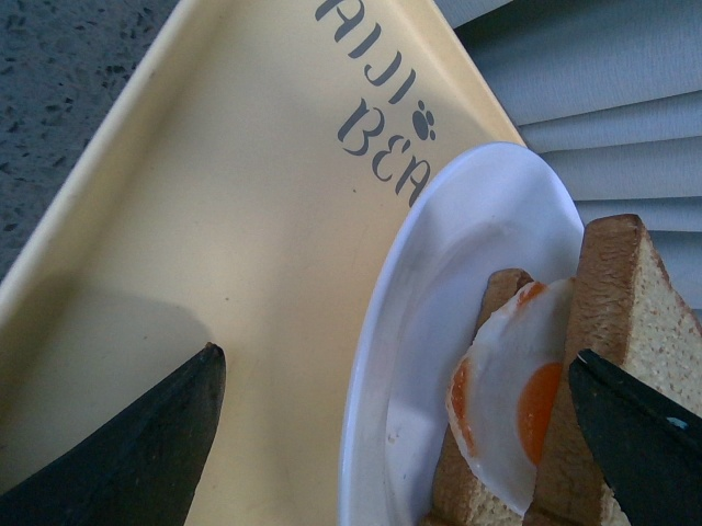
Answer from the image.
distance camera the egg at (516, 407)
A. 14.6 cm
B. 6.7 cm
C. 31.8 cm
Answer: A.
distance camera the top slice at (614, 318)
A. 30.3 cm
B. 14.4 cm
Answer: B.
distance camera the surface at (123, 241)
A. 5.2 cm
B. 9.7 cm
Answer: B.
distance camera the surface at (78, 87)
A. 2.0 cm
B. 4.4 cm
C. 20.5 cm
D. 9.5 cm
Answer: D.
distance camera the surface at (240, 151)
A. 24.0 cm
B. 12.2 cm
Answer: B.
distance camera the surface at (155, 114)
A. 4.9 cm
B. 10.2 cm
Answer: B.
